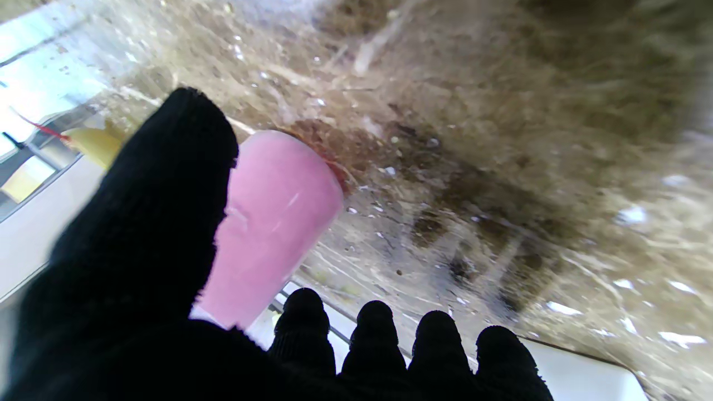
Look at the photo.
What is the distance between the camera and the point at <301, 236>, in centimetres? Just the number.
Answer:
13.6
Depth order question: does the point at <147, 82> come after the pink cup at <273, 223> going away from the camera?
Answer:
yep
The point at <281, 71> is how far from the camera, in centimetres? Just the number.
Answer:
10.8
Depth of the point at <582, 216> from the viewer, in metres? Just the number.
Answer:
0.084
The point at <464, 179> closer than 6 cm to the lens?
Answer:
nope
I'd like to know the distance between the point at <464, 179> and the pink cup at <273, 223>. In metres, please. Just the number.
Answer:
0.076
